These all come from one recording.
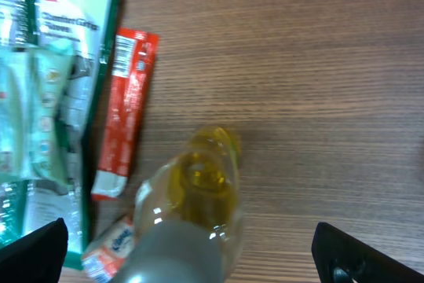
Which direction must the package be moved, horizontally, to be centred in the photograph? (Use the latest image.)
Right
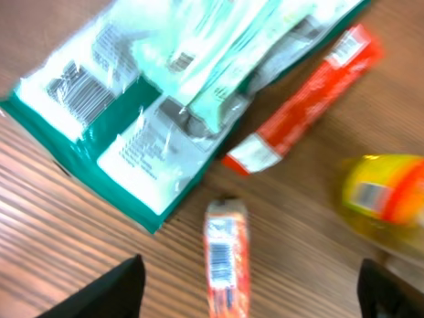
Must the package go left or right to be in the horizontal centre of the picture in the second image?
Left
